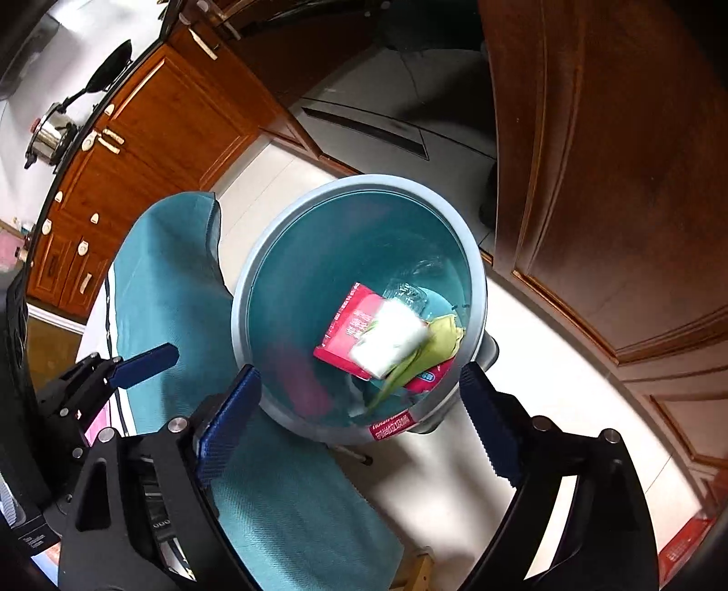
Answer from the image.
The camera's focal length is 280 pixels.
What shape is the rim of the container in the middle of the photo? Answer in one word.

Round

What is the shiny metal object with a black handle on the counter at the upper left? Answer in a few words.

A cooking pot

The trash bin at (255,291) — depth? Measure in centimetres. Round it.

28cm

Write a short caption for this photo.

Looking down into a kitchen trash bin

